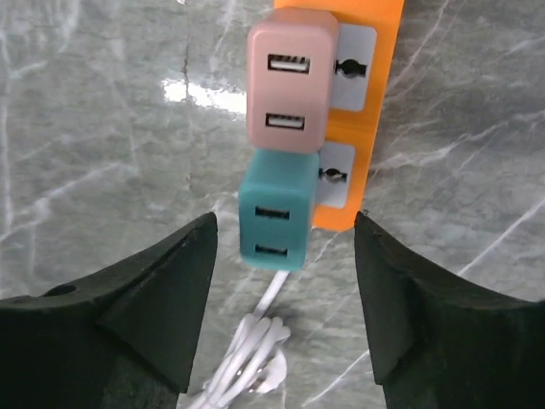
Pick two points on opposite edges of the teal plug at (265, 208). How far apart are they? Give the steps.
Real size ≈ 2.6 cm
Edges: (239, 206), (313, 213)
Size in pixels = √((313 - 239)² + (213 - 206)²) = 74 px
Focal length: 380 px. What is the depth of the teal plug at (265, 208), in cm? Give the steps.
Distance from the camera = focal length × real size / size in pixels = 380 × 2.6 / 74 = 13.4 cm
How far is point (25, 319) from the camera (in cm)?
4.7
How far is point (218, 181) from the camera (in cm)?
22.7
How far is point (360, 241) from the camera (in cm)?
12.9
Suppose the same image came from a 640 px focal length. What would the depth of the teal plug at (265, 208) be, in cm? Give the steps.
Distance from the camera = focal length × real size / size in pixels = 640 × 2.6 / 74 = 22.5 cm
